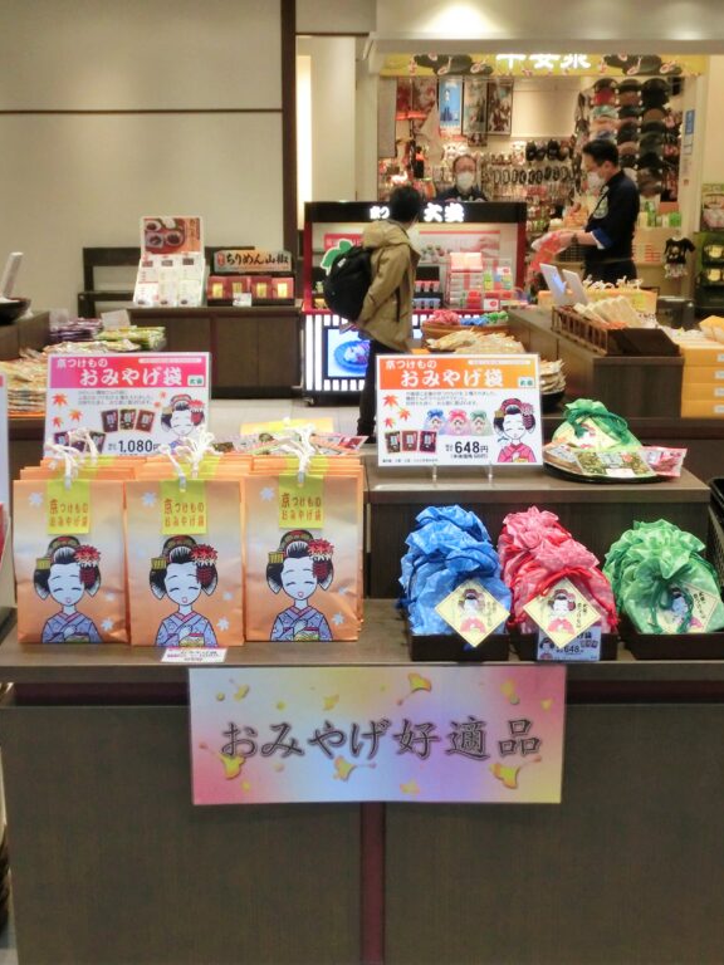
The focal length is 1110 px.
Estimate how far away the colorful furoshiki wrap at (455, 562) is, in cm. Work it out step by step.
Edge pixels: (450, 505), (450, 635)
Actual span ≈ 20.4 cm
Span in pixels = 635 - 505 = 130 px
Depth = focal length * actual span / span in pixels = 1110 * 20.4 / 130 = 174.2 cm
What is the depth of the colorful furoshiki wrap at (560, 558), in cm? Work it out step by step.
Edge pixels: (532, 506), (532, 630)
Actual span ≈ 19.6 cm
Span in pixels = 630 - 506 = 124 px
Depth = focal length * actual span / span in pixels = 1110 * 19.6 / 124 = 175.5 cm
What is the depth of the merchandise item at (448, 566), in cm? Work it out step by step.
Edge pixels: (454, 505), (454, 635)
Actual span ≈ 20.5 cm
Span in pixels = 635 - 505 = 130 px
Depth = focal length * actual span / span in pixels = 1110 * 20.5 / 130 = 175.0 cm
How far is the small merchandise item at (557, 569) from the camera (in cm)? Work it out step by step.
Edge pixels: (535, 506), (565, 648)
Actual span ≈ 22.8 cm
Span in pixels = sqrt((565 - 535)^2 + (648 - 506)^2) = 145 px
Depth = focal length * actual span / span in pixels = 1110 * 22.8 / 145 = 174.5 cm
